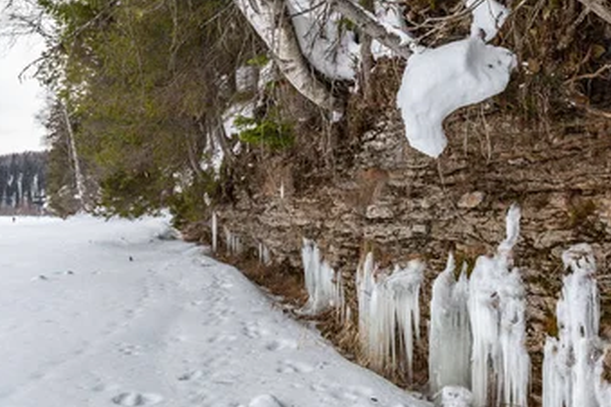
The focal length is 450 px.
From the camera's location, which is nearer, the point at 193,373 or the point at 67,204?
the point at 193,373

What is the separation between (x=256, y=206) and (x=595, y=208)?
6216 mm

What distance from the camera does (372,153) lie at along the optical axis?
458 cm

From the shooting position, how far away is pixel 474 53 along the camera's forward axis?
3015 millimetres

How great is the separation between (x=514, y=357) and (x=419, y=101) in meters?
1.94

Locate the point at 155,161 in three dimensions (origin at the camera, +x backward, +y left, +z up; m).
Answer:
(-11.05, 3.23, 0.96)

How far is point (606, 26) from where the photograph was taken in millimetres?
2473

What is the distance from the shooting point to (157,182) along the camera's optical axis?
42.7ft

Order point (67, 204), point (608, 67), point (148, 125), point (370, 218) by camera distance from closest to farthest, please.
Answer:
point (608, 67), point (370, 218), point (148, 125), point (67, 204)

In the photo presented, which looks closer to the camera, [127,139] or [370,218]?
[370,218]

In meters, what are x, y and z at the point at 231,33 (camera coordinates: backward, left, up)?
(-7.19, 1.05, 2.59)

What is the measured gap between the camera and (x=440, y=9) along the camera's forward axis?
3.74 meters

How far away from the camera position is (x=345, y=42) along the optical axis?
4.92 m

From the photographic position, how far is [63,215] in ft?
78.4

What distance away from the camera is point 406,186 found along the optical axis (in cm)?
414

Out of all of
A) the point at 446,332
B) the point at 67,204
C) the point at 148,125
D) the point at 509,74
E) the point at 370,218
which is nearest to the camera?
the point at 509,74

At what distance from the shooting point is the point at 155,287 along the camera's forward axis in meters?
6.54

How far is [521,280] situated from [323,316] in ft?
10.0

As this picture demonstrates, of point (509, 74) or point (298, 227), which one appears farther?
point (298, 227)

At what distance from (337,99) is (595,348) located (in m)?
3.61

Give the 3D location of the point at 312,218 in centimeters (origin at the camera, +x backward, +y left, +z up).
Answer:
(-614, -14, -20)

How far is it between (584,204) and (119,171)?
12.2 meters

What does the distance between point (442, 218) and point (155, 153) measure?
7776mm
